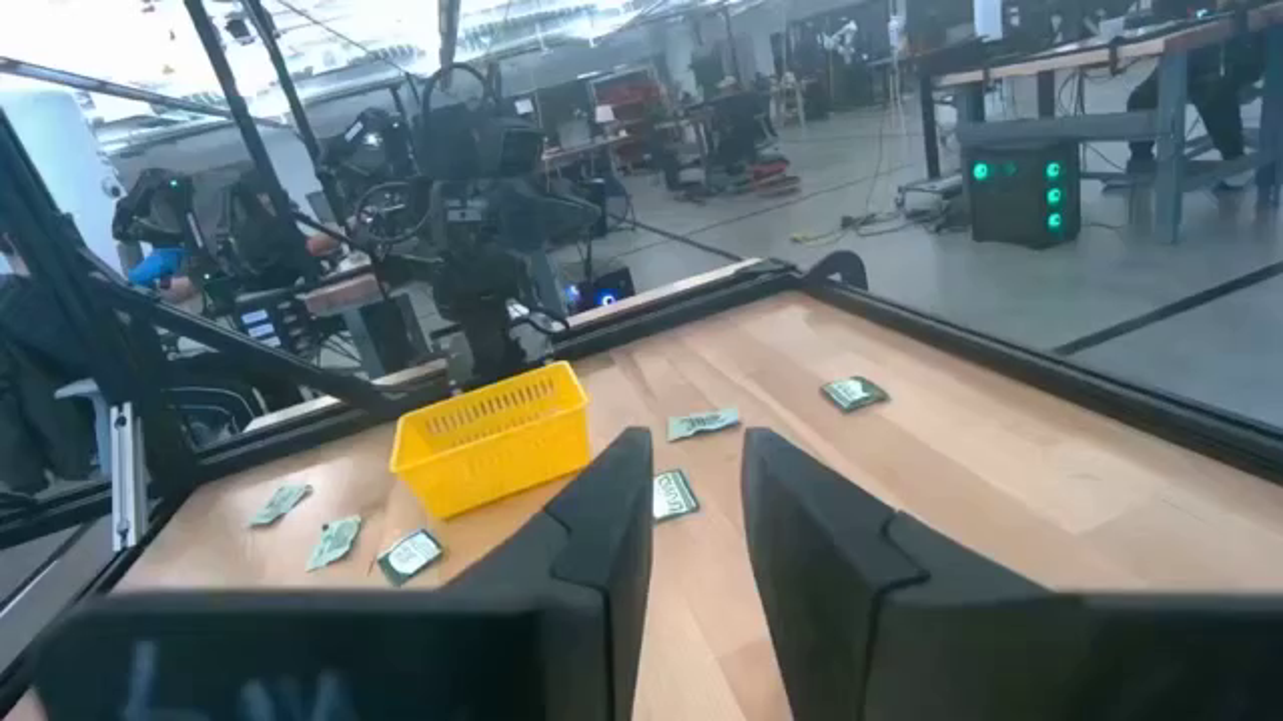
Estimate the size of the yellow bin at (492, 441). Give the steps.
True size ≈ 14.5 cm
Opposite edges: (397, 476), (586, 409)
Size in the image = sqrt((586 - 397)^2 + (476 - 409)^2) = 201 px
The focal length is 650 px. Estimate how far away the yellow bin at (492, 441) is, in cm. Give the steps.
Depth = focal length * true size / size in the image = 650 * 14.5 / 201 = 46.9 cm
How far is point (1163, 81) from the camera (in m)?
2.568
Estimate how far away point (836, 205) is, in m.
4.004
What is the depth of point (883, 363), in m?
0.557
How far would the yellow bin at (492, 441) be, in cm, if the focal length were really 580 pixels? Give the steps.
Depth = focal length * true size / size in the image = 580 * 14.5 / 201 = 41.8 cm
